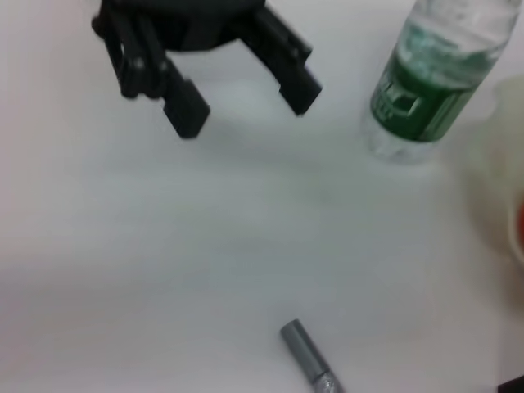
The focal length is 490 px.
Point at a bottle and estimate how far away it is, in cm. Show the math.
Location: (434, 82)
Edge pixels: (396, 45), (476, 88)
Apparent span = sqrt((476 - 396)^2 + (88 - 45)^2) = 91 px
True span: about 5.5 cm
Distance from the camera = focal length * true span / apparent span = 490 * 5.5 / 91 = 29.6 cm
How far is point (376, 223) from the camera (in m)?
0.34
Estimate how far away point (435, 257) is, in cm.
32.8
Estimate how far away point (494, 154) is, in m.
0.34
